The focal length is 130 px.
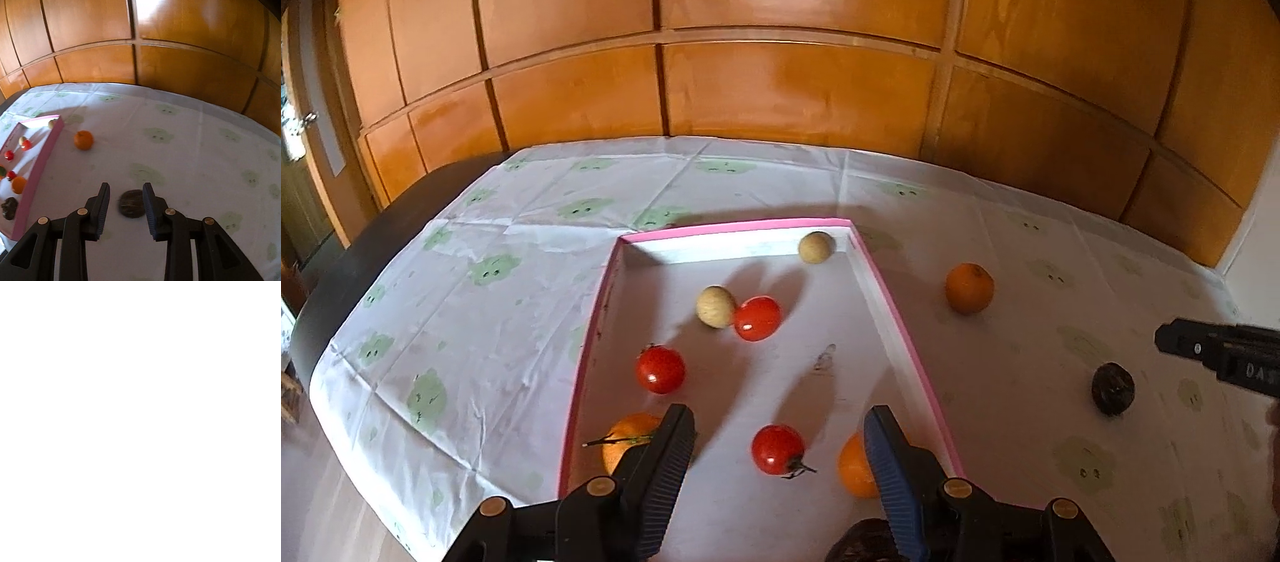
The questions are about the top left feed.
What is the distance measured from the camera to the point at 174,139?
27.2 cm

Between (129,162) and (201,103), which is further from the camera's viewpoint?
(201,103)

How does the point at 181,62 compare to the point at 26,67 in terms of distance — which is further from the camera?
the point at 26,67

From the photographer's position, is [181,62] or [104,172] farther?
[181,62]

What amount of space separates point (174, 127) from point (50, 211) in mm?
301

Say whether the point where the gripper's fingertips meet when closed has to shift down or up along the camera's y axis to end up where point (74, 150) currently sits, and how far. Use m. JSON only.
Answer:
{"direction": "up", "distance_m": 0.028}

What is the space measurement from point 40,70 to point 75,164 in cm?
64.5

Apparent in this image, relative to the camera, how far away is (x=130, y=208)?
162 millimetres

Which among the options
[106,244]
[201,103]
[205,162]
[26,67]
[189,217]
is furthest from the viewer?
[26,67]

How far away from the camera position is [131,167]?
0.229 m

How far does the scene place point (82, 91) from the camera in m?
0.409

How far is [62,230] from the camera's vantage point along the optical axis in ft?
0.182

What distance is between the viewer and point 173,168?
22.8 cm

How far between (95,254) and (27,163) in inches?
9.59

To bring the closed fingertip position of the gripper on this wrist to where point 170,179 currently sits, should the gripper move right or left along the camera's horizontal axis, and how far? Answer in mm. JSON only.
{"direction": "right", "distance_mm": 64}

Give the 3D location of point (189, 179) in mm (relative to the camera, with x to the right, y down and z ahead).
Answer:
(86, 66, 214)

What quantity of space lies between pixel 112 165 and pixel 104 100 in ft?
0.703

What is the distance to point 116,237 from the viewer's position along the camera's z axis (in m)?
0.150

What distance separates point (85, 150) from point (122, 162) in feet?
0.266

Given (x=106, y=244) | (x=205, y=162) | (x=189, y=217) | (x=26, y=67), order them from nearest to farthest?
(x=106, y=244), (x=189, y=217), (x=205, y=162), (x=26, y=67)

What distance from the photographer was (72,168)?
0.722ft

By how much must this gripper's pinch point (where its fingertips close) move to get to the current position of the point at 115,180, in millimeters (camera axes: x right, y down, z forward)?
(-29, 19, 86)

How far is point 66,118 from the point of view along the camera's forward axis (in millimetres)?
315

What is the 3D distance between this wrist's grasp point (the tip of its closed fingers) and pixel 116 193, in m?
0.084

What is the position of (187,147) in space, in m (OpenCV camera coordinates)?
(0.097, 0.012, 0.260)

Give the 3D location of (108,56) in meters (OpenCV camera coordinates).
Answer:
(-0.101, -0.291, 0.381)

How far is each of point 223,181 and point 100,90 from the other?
42.3cm
